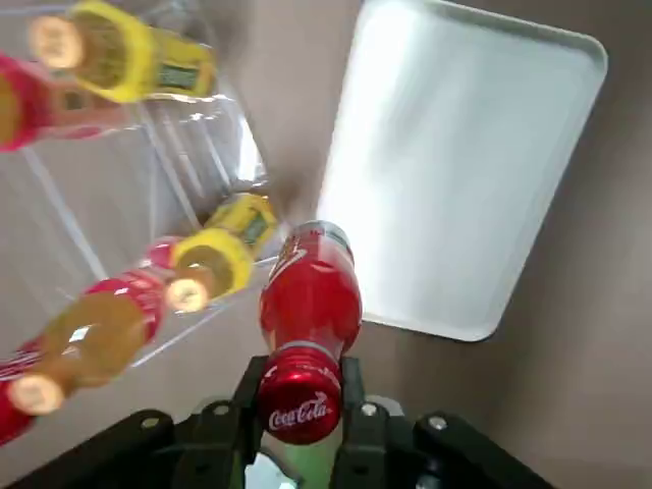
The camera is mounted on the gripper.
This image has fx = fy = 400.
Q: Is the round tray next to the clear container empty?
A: It's empty, but rectangular, not round
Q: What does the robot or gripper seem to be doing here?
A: Moving bottles between containers
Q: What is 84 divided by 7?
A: 84 divided by 7 is 12.
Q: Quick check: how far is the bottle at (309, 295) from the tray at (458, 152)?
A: 0.35 m
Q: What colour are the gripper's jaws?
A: The gripper's jaws are black.
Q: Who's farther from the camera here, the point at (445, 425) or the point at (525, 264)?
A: the point at (525, 264)
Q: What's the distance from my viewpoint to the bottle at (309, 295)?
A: 0.18 m
